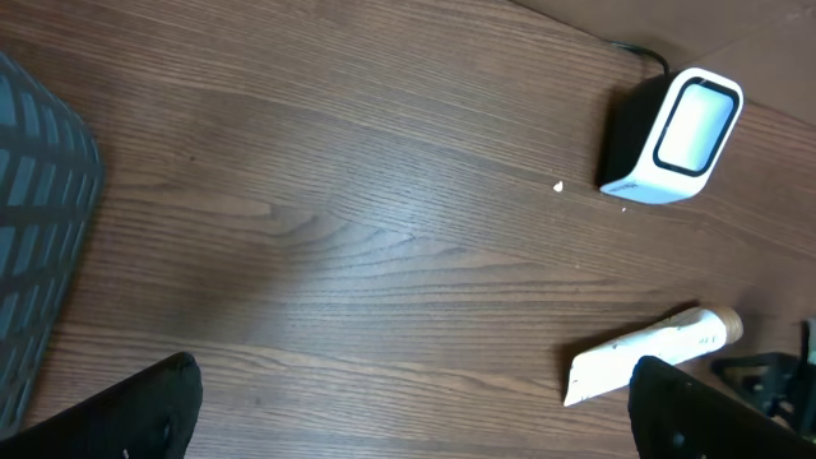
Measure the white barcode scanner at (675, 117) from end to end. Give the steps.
Actual span: about 13.7 cm
Edge pixels: (636, 201), (698, 69)
Apparent span = sqrt((698 - 636)^2 + (201 - 69)^2) = 146 px
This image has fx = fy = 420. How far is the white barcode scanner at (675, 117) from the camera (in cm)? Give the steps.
Depth = focal length * actual span / apparent span = 420 * 13.7 / 146 = 39.4 cm
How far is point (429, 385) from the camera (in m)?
0.403
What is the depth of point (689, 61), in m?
0.462
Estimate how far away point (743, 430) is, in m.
0.064
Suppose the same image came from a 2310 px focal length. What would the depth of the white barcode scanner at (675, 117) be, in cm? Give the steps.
Depth = focal length * actual span / apparent span = 2310 * 13.7 / 146 = 216.8 cm
